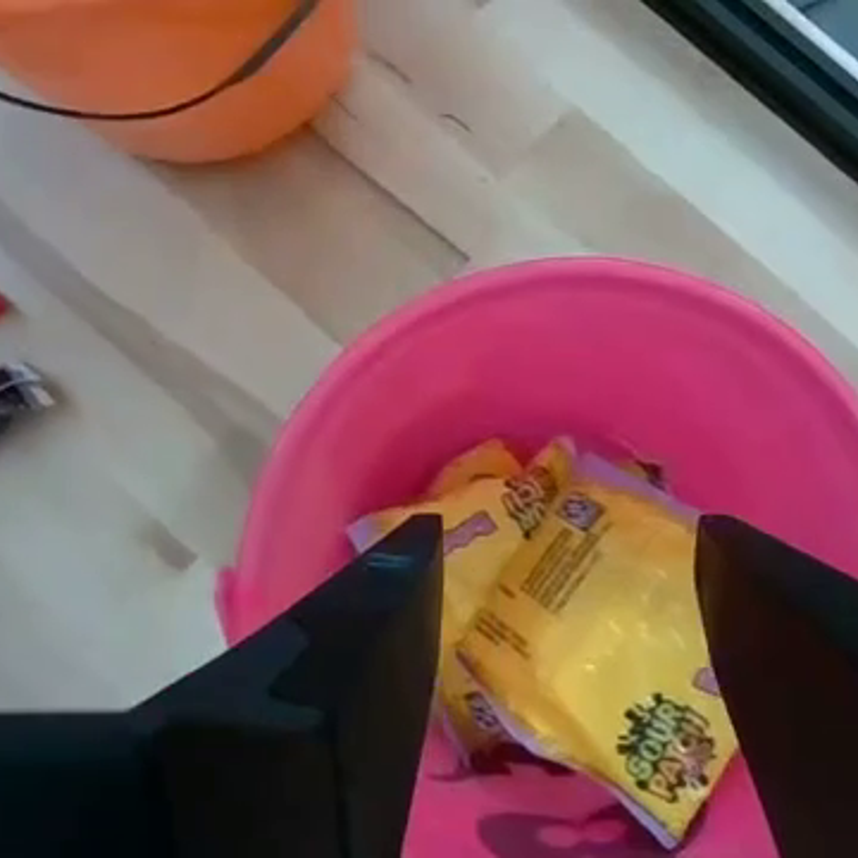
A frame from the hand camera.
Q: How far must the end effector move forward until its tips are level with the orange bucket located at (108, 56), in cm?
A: 10.0 cm.
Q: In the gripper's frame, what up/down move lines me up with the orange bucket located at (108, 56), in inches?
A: Up: 2.9 in.
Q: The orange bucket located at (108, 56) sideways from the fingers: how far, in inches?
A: Left: 4.1 in.
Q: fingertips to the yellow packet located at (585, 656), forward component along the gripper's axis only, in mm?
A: 78 mm.
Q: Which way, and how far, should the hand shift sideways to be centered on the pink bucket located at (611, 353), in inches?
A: Right: 0.6 in.
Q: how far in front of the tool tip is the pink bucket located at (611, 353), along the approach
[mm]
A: 102 mm.
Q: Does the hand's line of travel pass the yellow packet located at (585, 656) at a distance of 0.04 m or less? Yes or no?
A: No.
